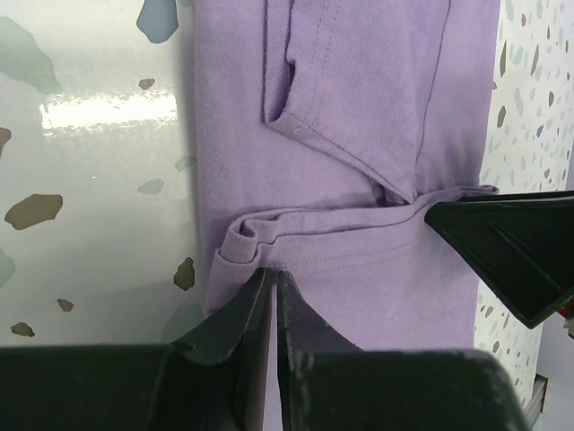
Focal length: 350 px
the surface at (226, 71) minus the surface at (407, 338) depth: -5 inches
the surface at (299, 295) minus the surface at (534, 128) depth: -10 inches
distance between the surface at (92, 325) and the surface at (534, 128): 16 inches
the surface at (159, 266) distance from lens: 5 inches
